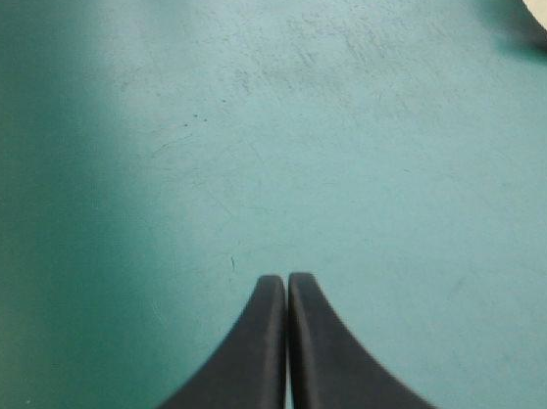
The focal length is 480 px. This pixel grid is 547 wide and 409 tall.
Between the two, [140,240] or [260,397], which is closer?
[260,397]

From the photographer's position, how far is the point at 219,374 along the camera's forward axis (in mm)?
77

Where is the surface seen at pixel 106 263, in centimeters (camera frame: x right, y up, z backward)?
(-10.7, -3.8, -31.8)

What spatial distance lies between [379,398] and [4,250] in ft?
1.050

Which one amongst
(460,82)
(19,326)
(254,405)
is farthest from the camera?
(460,82)

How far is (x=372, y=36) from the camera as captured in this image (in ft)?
1.560

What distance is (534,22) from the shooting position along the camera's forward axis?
19.19 inches

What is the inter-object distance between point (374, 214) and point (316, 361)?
26.8 centimetres

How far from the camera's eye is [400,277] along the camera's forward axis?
30.9 centimetres

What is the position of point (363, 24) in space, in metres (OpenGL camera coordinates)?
(0.092, 0.184, -0.488)

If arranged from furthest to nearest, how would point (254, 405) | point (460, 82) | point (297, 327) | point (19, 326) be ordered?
point (460, 82), point (19, 326), point (297, 327), point (254, 405)

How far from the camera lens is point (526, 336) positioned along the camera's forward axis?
284 millimetres

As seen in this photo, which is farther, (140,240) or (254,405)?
(140,240)

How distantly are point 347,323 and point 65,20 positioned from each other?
0.420 meters

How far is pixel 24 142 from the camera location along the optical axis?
387 mm

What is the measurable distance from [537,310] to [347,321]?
0.115 m

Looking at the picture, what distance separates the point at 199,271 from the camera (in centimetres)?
31.3

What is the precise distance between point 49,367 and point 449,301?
234 mm

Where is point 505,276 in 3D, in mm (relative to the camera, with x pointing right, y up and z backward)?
(146, -45, -308)

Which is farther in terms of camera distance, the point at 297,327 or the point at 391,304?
the point at 391,304

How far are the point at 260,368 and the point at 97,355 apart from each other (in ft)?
0.764

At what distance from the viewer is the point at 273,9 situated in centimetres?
50.8

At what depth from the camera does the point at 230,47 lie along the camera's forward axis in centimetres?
46.6
